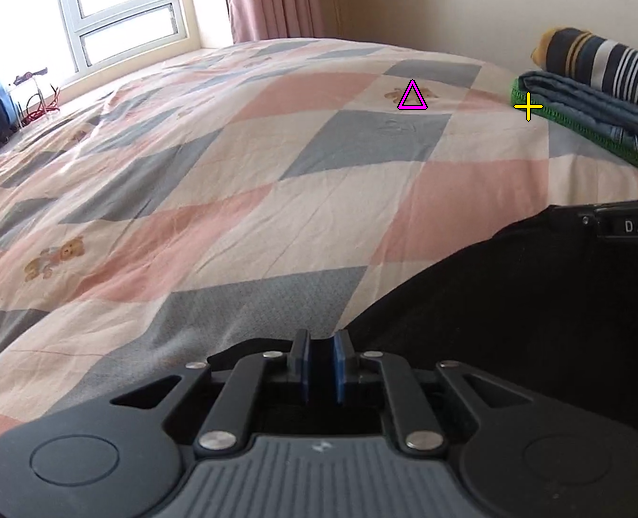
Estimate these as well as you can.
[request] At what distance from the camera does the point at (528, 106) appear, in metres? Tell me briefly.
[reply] Depth: 0.411 m.
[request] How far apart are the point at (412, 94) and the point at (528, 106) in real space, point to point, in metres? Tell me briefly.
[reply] Approximately 0.178 m.
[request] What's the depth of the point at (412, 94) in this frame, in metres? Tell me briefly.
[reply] The depth is 0.441 m.
